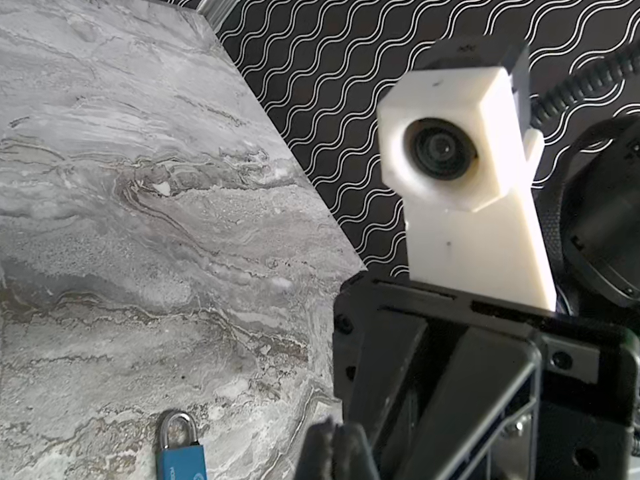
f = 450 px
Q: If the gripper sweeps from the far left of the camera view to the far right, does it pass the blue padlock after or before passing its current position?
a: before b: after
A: a
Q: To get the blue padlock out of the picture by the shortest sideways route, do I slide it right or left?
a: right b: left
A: b
